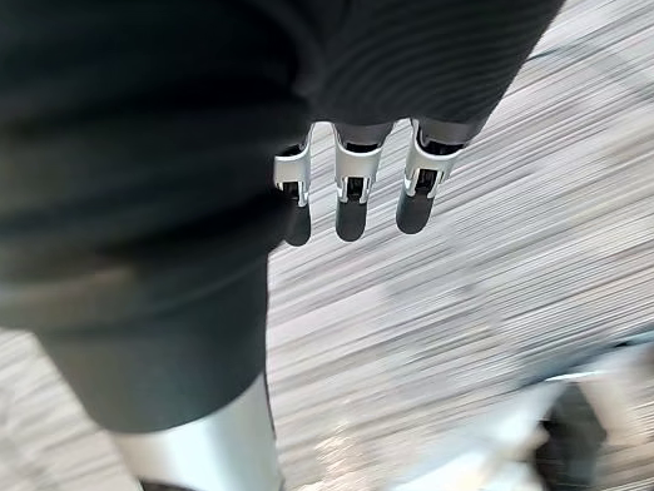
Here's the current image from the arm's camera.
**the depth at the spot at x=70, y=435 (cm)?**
Close to 76.1 cm.

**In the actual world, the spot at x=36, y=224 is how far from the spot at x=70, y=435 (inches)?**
It comes to 37.7 in.

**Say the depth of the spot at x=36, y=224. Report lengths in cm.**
It's roughly 4.6 cm from the lens.

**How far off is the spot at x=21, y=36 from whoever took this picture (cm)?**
Roughly 3.7 cm from the viewpoint.

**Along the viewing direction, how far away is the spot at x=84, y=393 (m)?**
Close to 0.059 m.

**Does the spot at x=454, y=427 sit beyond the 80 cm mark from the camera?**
No

